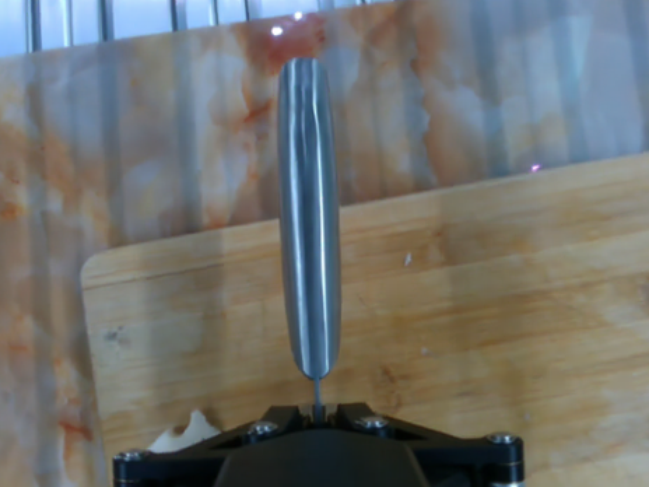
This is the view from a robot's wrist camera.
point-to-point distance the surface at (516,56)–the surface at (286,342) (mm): 190
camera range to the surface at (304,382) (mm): 298
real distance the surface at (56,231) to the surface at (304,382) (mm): 152
